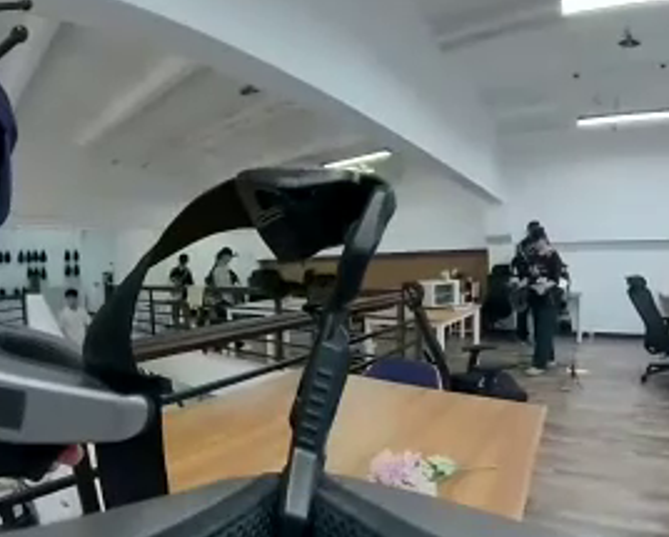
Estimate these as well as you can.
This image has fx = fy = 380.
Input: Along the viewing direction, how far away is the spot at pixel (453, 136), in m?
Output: 3.484 meters
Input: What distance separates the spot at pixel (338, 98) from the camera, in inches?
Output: 79.2 inches
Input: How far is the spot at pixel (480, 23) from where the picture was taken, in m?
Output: 3.109 meters
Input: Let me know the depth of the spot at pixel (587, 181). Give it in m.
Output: 4.657 meters
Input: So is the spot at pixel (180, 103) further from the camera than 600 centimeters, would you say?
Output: No
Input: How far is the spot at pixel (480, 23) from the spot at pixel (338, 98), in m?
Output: 2.177 meters
